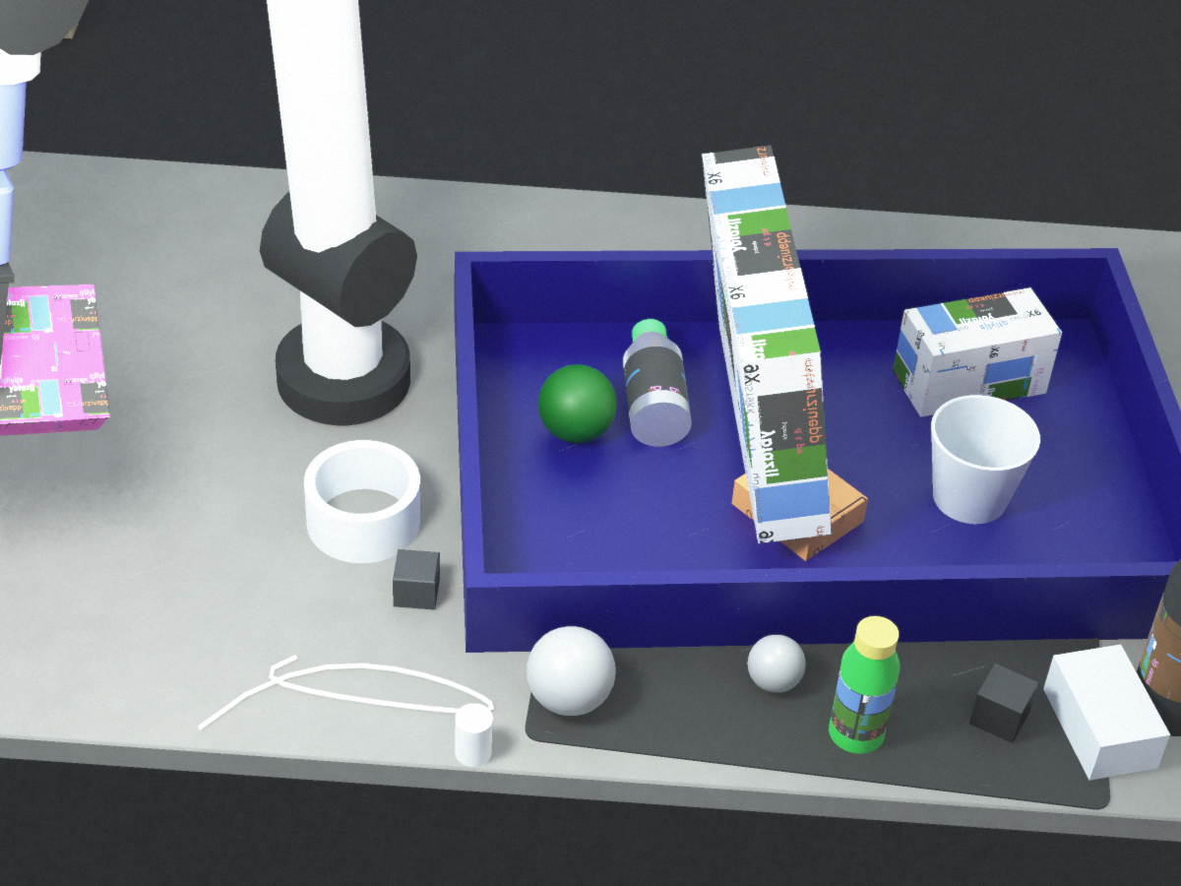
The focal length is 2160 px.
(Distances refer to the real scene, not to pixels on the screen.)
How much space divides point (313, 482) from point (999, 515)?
0.568m

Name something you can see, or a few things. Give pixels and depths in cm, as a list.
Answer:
- cylinder (473, 734): 156.8 cm

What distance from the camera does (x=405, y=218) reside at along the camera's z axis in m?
2.059

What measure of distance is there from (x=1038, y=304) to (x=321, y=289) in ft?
2.057

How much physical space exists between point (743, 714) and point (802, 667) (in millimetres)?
57

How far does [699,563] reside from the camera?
174.9 centimetres

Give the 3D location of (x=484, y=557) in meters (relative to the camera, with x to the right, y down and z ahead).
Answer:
(-0.085, 0.092, 1.742)

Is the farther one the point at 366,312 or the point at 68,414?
the point at 366,312

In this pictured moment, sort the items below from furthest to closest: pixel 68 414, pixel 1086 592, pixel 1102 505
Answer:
pixel 1102 505 > pixel 1086 592 > pixel 68 414

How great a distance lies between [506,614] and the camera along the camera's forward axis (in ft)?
5.398

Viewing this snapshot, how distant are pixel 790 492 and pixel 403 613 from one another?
319 millimetres

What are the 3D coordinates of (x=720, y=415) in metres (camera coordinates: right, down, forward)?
(0.113, -0.024, 1.877)

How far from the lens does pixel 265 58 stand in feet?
11.070

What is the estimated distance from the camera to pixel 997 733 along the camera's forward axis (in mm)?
1634

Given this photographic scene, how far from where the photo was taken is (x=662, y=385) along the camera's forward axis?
1824mm

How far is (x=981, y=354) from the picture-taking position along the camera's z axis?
1855 mm

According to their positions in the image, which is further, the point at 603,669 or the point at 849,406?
the point at 849,406

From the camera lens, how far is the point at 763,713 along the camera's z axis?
64.62 inches
